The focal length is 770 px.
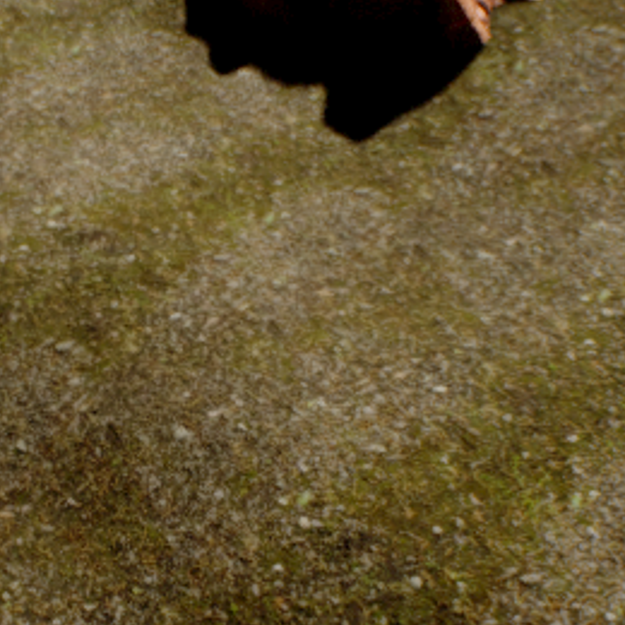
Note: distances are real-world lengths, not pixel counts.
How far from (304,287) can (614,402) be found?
7.80ft

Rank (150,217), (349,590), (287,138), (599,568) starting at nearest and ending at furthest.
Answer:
(349,590) < (599,568) < (150,217) < (287,138)

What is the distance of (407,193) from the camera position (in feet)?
23.7

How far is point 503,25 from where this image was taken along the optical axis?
8.47m

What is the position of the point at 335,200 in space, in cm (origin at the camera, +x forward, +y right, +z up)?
(704, 12, 94)

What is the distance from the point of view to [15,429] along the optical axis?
531 cm

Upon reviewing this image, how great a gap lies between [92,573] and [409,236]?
381cm

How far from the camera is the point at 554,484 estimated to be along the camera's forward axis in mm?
5638

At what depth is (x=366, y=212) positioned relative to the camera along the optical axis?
699 cm

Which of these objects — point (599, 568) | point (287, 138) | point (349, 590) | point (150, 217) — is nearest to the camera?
point (349, 590)

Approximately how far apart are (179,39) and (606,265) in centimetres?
478

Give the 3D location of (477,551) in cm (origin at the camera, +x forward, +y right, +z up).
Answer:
(527, 103, -160)

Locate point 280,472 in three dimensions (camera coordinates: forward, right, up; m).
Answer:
(5.32, -0.26, -1.12)

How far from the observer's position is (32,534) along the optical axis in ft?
16.4

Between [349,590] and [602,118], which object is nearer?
[349,590]

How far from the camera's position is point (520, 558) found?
5293 millimetres

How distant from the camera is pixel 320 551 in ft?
16.7

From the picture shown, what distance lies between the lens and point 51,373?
218 inches

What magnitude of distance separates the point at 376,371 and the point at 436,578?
1557 millimetres

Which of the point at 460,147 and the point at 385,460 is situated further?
the point at 460,147

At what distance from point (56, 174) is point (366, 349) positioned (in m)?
3.12

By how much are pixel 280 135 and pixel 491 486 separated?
12.6 feet
